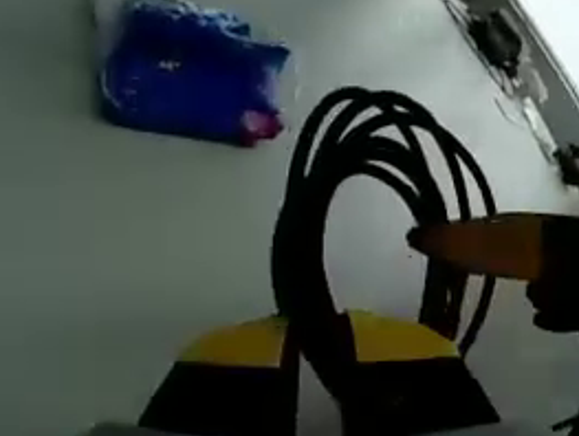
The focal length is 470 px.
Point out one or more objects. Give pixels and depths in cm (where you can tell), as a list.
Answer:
- blue packet [186,62]: 26.7 cm
- black cable [377,190]

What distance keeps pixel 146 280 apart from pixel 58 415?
0.249 feet

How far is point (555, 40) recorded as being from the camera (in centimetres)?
191.8

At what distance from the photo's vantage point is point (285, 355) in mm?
96

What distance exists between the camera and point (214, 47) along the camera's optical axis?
0.274m

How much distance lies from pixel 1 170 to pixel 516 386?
18.30 inches

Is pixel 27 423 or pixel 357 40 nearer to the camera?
pixel 27 423

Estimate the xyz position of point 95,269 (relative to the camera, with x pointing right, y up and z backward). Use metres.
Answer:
(-0.082, -0.025, -0.187)

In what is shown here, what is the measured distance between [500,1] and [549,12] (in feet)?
0.880

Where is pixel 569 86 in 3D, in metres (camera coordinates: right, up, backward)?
(1.332, 0.562, -1.860)

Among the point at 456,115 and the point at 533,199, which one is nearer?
the point at 456,115

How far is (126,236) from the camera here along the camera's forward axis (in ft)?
0.673

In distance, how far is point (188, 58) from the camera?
266 millimetres

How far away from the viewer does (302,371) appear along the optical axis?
0.243 m

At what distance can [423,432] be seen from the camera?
0.067m

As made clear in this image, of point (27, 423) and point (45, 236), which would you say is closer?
point (27, 423)

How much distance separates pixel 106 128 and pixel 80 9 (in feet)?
0.263

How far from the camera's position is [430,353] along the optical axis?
0.088m
